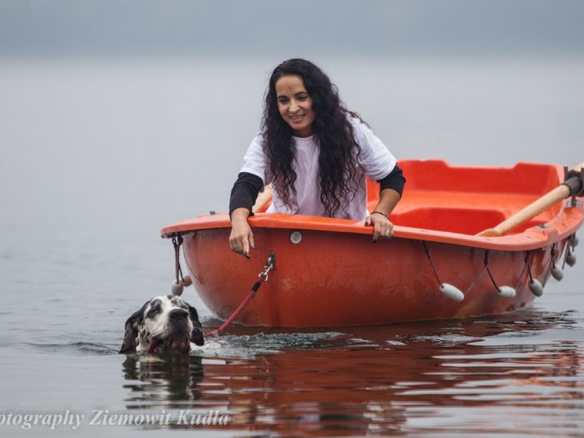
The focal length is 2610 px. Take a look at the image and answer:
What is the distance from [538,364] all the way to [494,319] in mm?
3759

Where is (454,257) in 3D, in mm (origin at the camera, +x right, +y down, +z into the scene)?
(1028, 241, 16467)

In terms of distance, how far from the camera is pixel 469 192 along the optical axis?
77.3 ft

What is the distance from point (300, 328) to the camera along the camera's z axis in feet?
53.3

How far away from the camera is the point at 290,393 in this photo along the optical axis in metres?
12.8

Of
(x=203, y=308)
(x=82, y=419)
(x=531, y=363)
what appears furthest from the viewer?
(x=203, y=308)

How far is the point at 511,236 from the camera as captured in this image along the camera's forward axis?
17700mm

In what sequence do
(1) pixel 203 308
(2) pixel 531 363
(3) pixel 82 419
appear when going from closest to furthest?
(3) pixel 82 419, (2) pixel 531 363, (1) pixel 203 308

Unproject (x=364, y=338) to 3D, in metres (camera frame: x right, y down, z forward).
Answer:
(0.45, 0.74, 16.09)

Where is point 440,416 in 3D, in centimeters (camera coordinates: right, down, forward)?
(67, 88, 1165)

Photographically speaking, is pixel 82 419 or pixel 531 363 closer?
pixel 82 419

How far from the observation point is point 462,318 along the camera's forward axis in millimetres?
17669

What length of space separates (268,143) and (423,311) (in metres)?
1.72

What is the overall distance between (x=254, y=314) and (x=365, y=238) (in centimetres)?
117

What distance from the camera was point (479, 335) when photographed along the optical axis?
16607 millimetres

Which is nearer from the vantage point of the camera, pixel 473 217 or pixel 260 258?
pixel 260 258

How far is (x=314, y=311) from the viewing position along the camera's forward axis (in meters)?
16.1

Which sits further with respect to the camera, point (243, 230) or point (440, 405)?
point (243, 230)

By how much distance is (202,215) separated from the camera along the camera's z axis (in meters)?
18.1

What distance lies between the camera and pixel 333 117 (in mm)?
15765

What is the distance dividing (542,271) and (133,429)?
26.7 feet

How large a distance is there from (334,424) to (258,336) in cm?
465

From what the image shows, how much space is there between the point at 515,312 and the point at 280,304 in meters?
3.66
